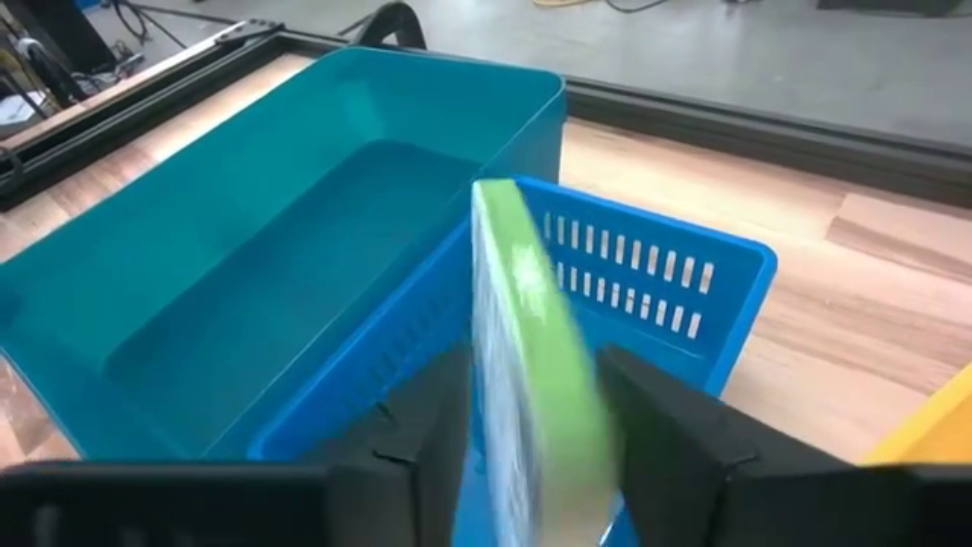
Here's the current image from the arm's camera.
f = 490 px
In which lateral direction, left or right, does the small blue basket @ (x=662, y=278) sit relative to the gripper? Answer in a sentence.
The small blue basket @ (x=662, y=278) is positioned to the gripper's right.
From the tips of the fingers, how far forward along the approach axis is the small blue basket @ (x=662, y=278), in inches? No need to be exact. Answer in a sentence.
In the pointing direction, the distance still to close between the jaws and the small blue basket @ (x=662, y=278) is 4 in.
